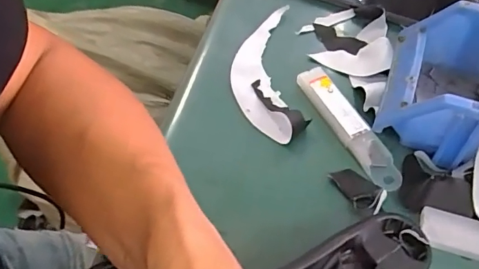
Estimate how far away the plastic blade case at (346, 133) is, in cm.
37.1
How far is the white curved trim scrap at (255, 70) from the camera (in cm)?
41.5
